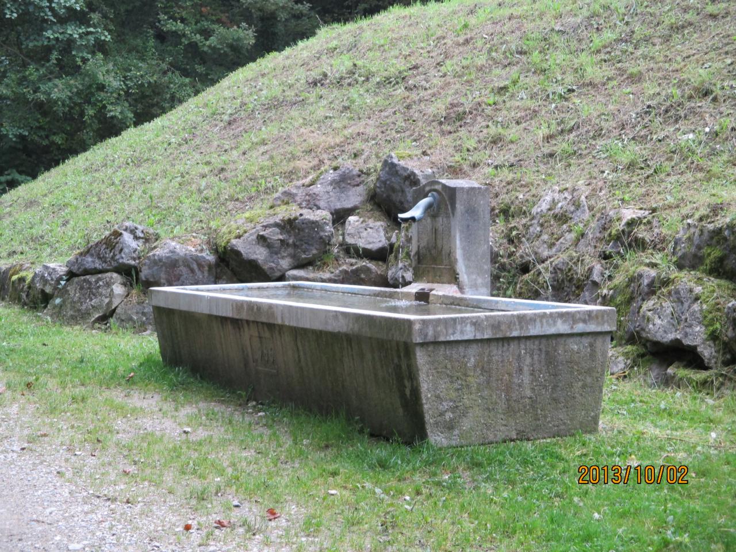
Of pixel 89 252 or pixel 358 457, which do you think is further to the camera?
pixel 89 252

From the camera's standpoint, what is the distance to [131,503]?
4516mm

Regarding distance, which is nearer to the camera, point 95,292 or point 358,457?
point 358,457

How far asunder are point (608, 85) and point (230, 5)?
890 inches

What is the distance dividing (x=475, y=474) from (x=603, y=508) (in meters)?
0.80

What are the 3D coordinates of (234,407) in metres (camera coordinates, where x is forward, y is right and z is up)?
(6.83, -1.11, -1.09)

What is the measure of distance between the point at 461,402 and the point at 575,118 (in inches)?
274

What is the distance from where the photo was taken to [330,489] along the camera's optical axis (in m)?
4.69

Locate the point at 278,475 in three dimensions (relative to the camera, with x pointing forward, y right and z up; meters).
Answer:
(4.97, -0.54, -1.21)

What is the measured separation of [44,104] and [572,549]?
84.4ft

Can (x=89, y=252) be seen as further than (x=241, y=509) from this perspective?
Yes

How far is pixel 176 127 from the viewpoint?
18766mm

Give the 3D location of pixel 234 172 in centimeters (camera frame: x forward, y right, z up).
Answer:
(1442, -234, 182)

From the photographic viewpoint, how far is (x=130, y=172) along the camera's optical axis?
671 inches

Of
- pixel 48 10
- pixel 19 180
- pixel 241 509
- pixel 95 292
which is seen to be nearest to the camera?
pixel 241 509

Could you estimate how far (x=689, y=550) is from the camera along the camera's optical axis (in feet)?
12.2

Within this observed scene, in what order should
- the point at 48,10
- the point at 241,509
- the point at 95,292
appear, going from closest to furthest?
1. the point at 241,509
2. the point at 95,292
3. the point at 48,10

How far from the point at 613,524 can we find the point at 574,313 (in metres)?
1.58

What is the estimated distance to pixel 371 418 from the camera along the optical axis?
5.61m

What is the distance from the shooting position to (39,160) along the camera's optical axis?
91.1ft

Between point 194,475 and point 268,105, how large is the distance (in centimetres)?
1343

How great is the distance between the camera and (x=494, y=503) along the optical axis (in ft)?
14.4

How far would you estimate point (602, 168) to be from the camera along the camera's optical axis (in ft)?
31.3
